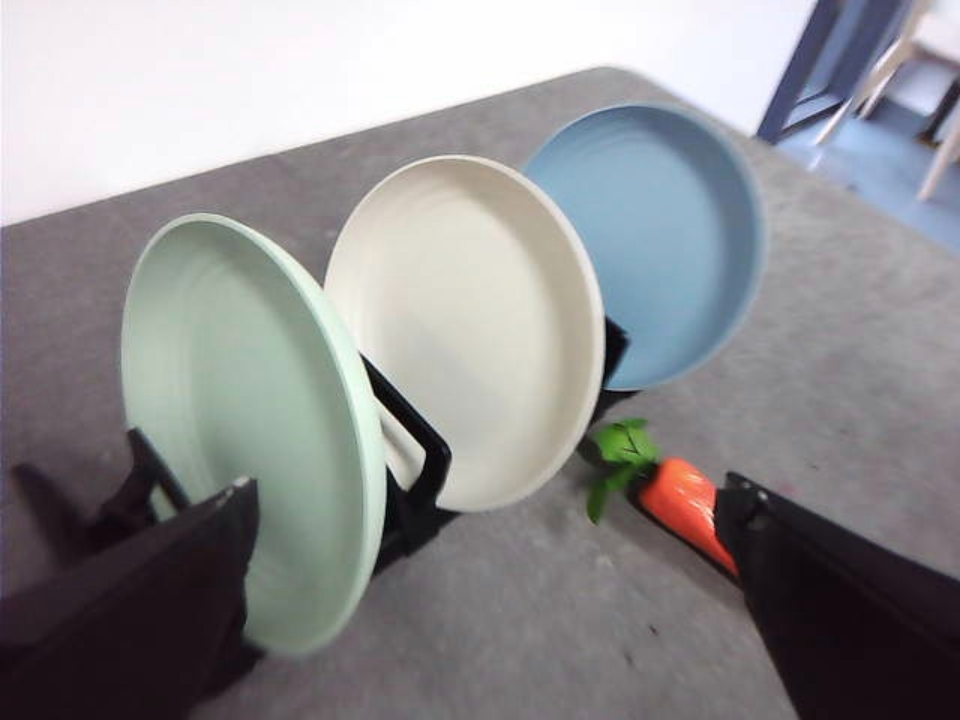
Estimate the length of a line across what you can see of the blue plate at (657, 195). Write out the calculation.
True span ~ 19.1 cm
Edge pixels: (613, 108), (707, 358)
Span in pixels = sqrt((707 - 613)**2 + (358 - 108)**2) = 267 px
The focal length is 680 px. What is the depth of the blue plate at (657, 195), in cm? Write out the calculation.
Distance = focal length * true span / span in pixels = 680 * 19.1 / 267 = 48.6 cm
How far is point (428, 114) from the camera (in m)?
0.795
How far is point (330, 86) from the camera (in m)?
0.684
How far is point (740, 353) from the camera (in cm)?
59.3
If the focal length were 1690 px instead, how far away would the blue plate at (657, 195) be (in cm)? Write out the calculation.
Distance = focal length * true span / span in pixels = 1690 * 19.1 / 267 = 120.9 cm
